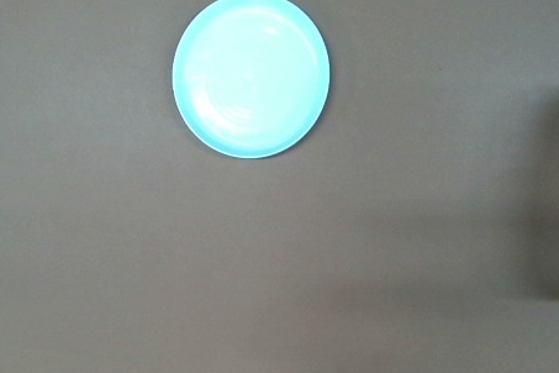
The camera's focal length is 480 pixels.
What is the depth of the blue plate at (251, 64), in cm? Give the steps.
Actual size ≈ 18.3 cm
Opposite edges: (173, 75), (328, 75)
Size in the image = 328 − 173 = 155 px
Distance from the camera = focal length × actual size ÷ size in the image = 480 × 18.3 ÷ 155 = 56.7 cm
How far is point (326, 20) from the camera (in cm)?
55.4
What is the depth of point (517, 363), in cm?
61.9
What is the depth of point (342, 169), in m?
0.59
